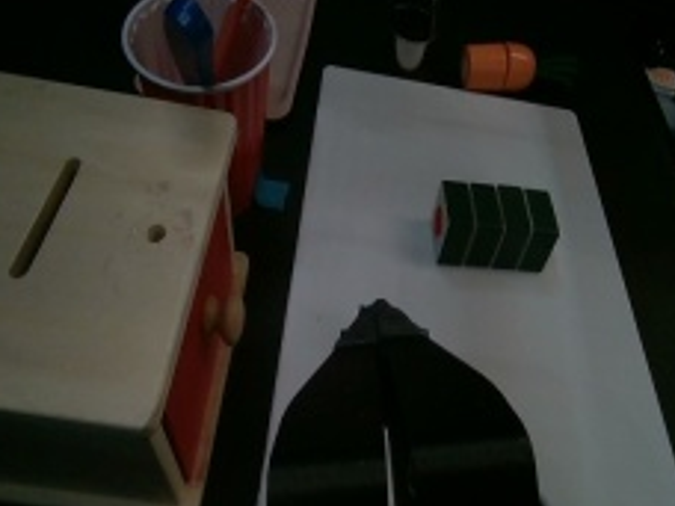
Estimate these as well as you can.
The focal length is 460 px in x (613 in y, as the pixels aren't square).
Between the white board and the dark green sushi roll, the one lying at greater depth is the white board.
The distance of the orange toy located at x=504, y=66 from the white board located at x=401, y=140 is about 14.2 centimeters.
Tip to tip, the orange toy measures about 7.9 centimeters.
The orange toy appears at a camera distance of 49.2 centimeters.
